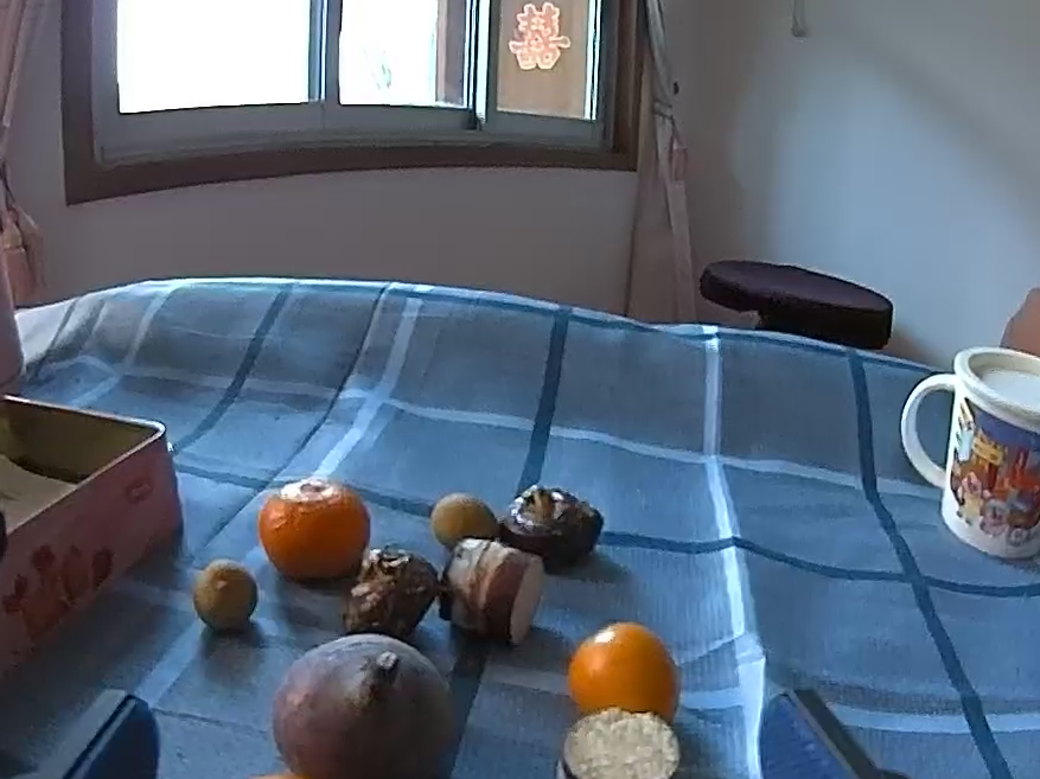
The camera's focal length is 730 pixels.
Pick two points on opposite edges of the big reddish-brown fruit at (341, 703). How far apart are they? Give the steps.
True span: about 5.0 cm
Endpoints: (287, 670), (442, 765)
Apparent span = sqrt((442 - 287)^2 + (765 - 670)^2) = 182 px
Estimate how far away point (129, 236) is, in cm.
120.1
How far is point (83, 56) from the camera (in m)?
0.98
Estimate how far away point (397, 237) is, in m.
1.69
